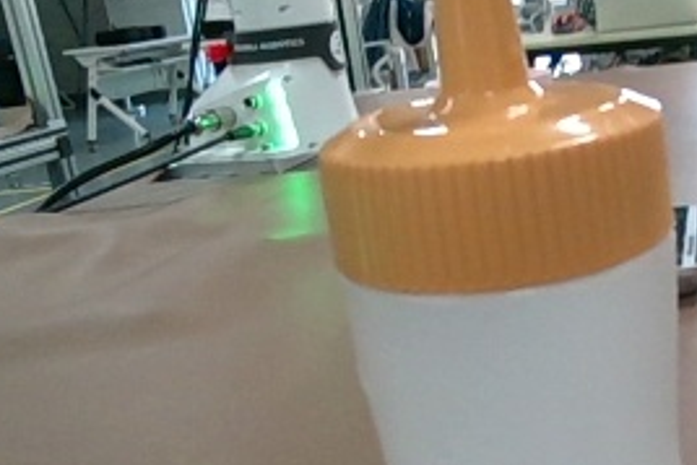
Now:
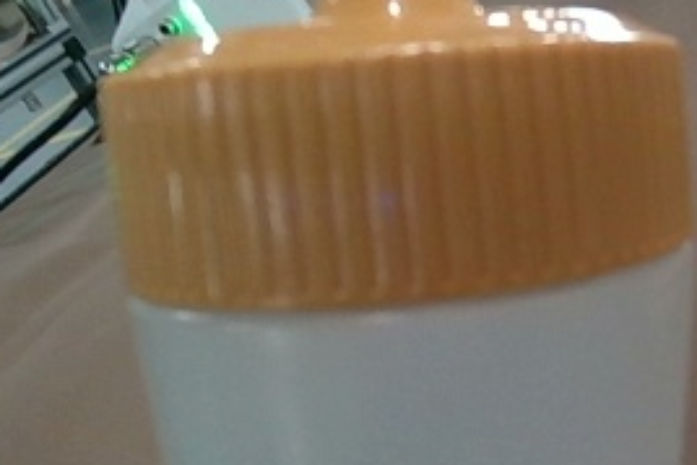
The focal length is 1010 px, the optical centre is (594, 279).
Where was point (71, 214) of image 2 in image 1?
[160, 210]
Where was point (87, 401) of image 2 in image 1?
[240, 287]
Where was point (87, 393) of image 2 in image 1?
[237, 285]
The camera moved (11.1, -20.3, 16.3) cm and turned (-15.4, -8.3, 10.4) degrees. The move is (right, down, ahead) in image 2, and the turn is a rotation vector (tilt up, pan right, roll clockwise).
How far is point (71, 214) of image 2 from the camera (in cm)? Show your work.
Same point in image 1: (160, 210)
Lens distortion: small
Corrected for the turn = (160, 210) rotated by (15.4, 8.3, -10.4) degrees = (279, 6)
Disparity in x = 279 - 71 = 208 px
Pixels from centre = 279 - 594 = -315 px
Depth = (focal length * move right - pixels from centre * move ahead) / disparity = (1010 * 11.1 - (-315) * 16.3) / 208 = (11211 - (-5134.5)) / 208 = 16345.5 / 208 = 78.6 cm
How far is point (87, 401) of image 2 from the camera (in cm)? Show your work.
Same point in image 1: (240, 287)
Lens distortion: small
Corrected for the turn = (240, 287) rotated by (15.4, 8.3, -10.4) degrees = (373, 67)
Disparity in y = 67 - 401 = -334 px
Pixels from centre = 67 - 279 = -212 px
Depth = (focal length * move down - pixels from centre * move ahead) / disparity = (1010 * (-20.3) - (-212) * 16.3) / (-334) = (-20503 - (-3455.6)) / (-334) = -17047.4 / (-334) = 51.0 cm
